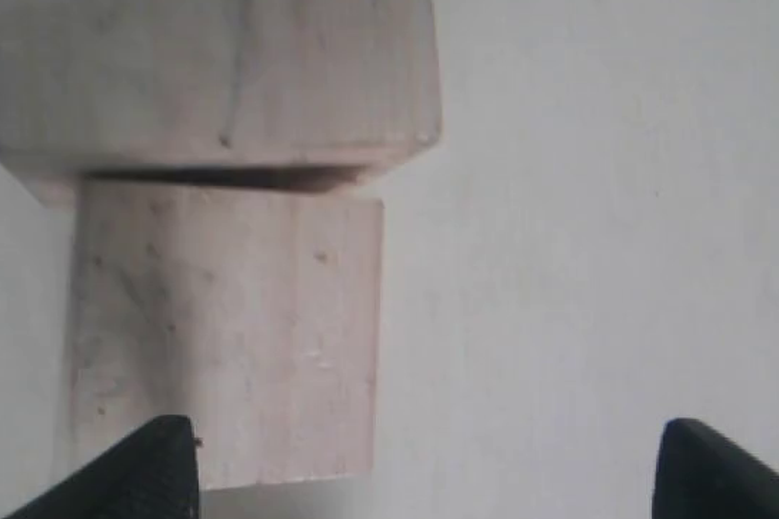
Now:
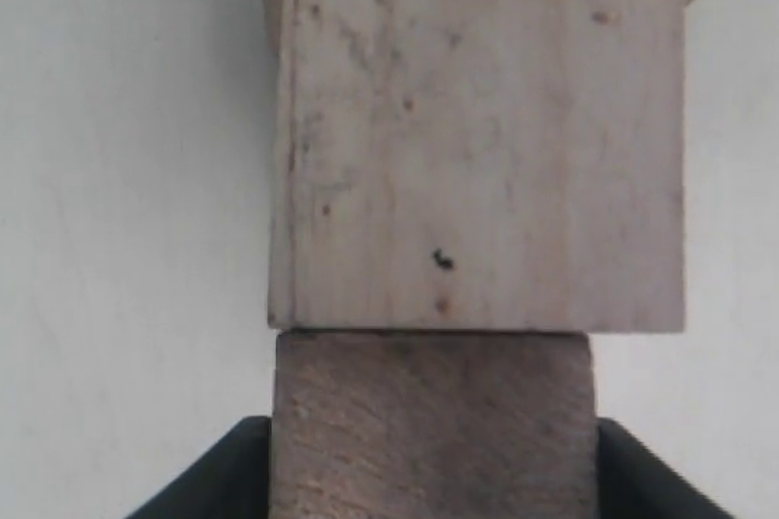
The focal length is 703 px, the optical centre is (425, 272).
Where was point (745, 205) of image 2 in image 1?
[457, 262]
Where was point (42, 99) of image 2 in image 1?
out of view
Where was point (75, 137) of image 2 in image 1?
out of view
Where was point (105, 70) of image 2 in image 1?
out of view
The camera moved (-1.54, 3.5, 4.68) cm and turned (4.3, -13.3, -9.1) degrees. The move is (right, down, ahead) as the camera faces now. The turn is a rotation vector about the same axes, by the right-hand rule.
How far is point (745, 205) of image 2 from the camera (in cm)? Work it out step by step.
Match in image 1: (457, 262)
Lens distortion: small
With the camera's turn undone = (457, 262) rotated by (-4.3, 13.3, 9.1) degrees = (622, 334)
Disparity in y = 334 − 205 = 129 px
Pixels from centre = 334 − 272 = 62 px
Depth = (focal length × move down − pixels from centre × move ahead) ÷ disparity = (703 × 3.5 − 62 × 4.68) ÷ 129 = (2460.5 − 290.16) ÷ 129 = 2170.34 ÷ 129 = 16.8 cm
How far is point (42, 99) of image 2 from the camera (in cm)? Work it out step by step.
Match in image 1: out of view, so can't triangulate
Estimated depth ≈ 15.0 cm
